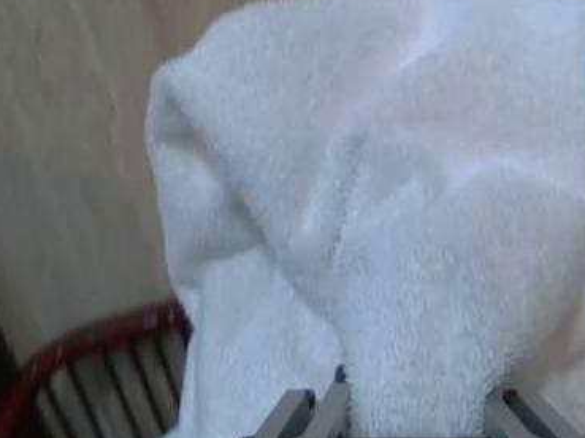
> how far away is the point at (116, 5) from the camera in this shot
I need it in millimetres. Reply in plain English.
The z-distance from the camera to the point at (116, 5) is 285 mm.
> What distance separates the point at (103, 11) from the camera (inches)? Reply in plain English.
Along the camera's viewing axis, the point at (103, 11) is 11.3 in out.
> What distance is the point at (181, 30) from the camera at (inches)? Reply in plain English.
Seen from the camera, the point at (181, 30) lies at a depth of 11.4 in.
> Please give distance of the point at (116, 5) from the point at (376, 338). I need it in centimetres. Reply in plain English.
Straight-line distance, the point at (116, 5) to the point at (376, 338): 20.6 cm.
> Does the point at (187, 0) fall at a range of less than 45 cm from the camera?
Yes.
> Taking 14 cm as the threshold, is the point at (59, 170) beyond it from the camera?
Yes.
